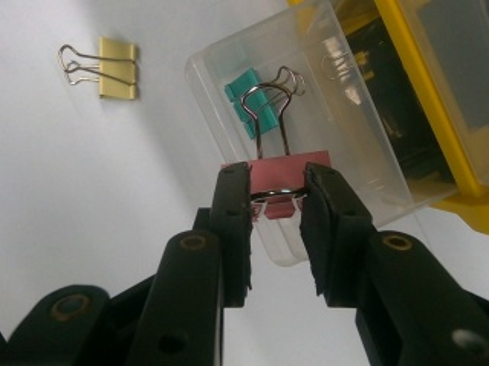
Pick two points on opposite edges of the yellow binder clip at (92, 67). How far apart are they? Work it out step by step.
Physical span ≈ 5.9 cm
Edge pixels: (61, 67), (135, 67)
Span in the image = 135 - 61 = 74 px
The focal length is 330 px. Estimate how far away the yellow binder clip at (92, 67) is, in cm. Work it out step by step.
Depth = focal length * physical span / span in the image = 330 * 5.9 / 74 = 26.3 cm
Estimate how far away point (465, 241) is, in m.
0.279
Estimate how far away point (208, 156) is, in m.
0.266
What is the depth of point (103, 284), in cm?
27.1
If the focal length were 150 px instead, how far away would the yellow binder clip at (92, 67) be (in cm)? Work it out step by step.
Depth = focal length * physical span / span in the image = 150 * 5.9 / 74 = 12.0 cm
